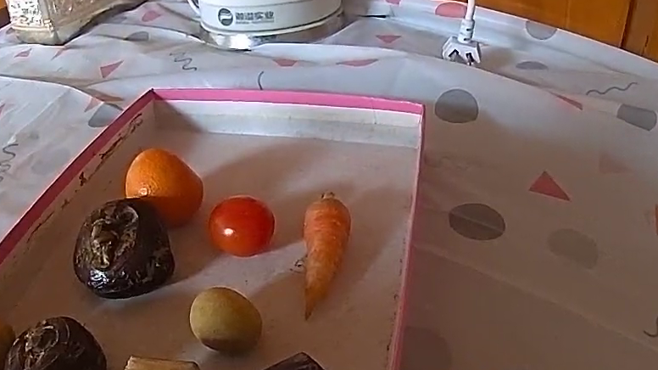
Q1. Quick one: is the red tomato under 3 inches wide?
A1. Yes

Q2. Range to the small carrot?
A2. 9.1 inches from the camera.

